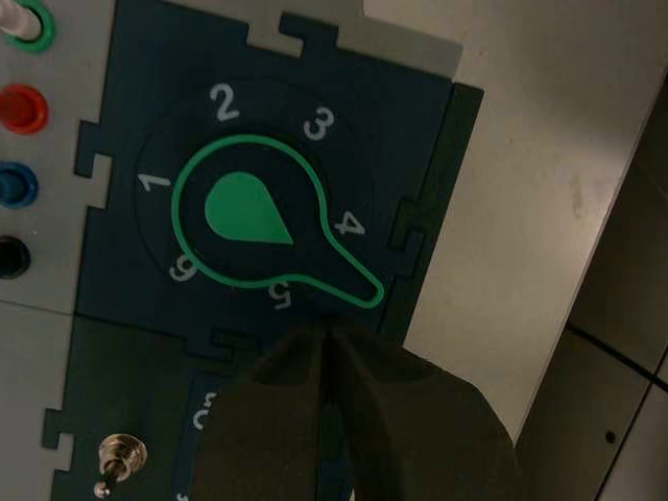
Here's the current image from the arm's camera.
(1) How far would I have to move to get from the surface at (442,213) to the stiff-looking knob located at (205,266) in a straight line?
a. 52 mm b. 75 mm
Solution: b. 75 mm
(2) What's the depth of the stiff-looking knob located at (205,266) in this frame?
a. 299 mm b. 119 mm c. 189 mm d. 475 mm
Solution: b. 119 mm
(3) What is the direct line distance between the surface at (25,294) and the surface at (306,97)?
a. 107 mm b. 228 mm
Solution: a. 107 mm
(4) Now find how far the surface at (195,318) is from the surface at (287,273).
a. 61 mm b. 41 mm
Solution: b. 41 mm
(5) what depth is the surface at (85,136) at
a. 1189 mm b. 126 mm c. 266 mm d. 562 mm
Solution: b. 126 mm
